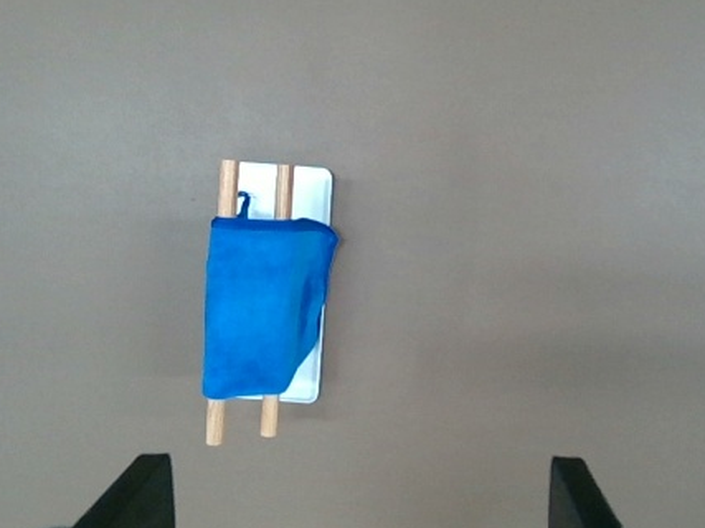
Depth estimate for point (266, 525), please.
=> ~27.3 in
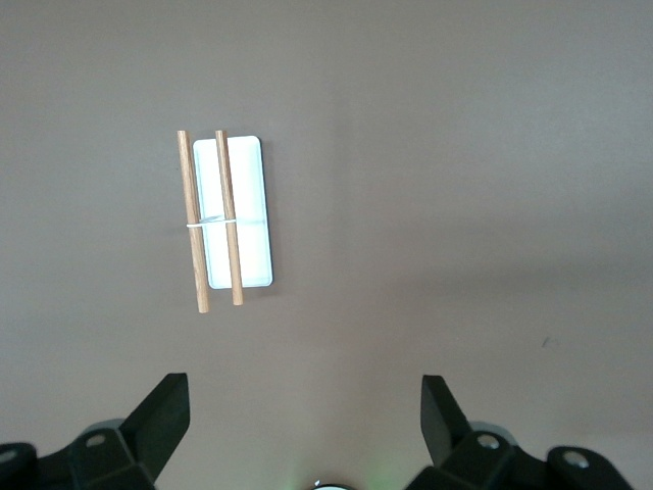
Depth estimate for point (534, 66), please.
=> ~23.2 in
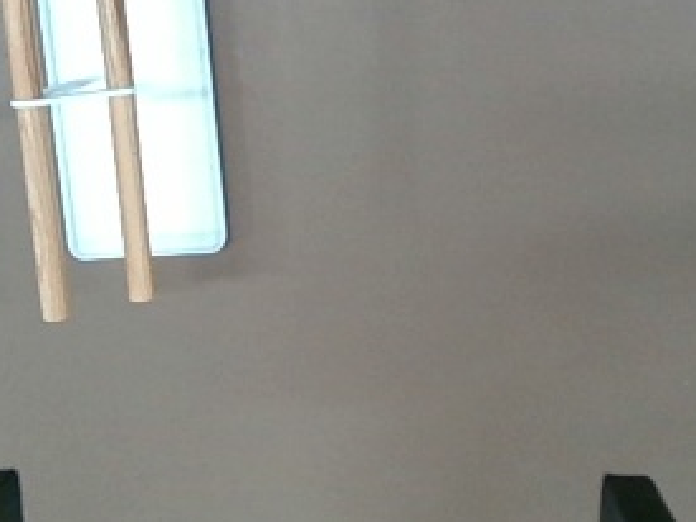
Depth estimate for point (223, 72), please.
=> ~24.9 in
